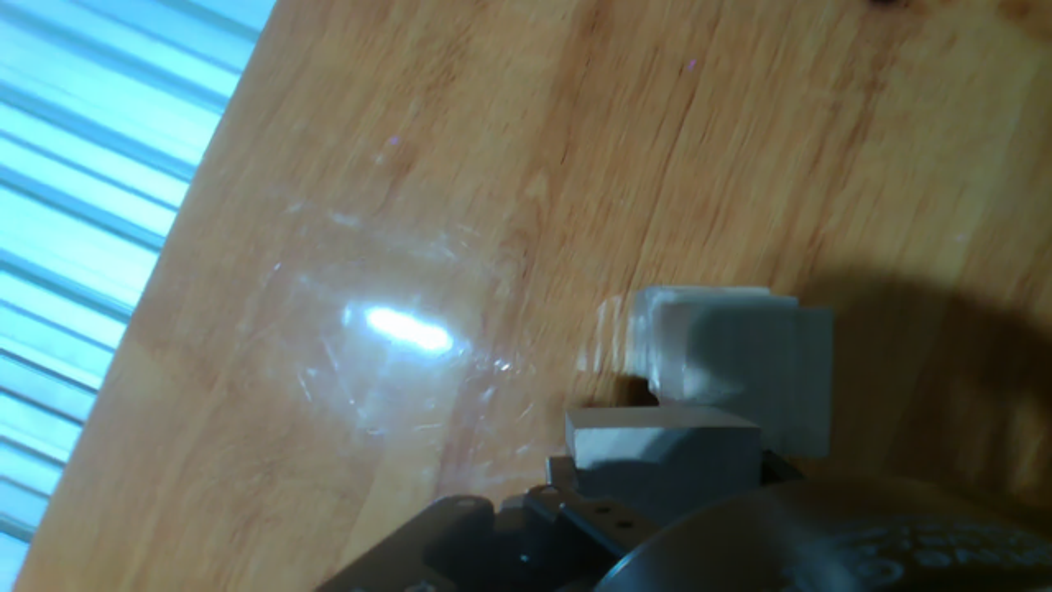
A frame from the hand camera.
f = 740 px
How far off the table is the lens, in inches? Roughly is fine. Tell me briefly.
The lens's height over the table is 17 in.
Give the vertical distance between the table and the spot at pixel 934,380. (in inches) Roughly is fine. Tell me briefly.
Measured up from the table, the spot at pixel 934,380 is at 0 in.
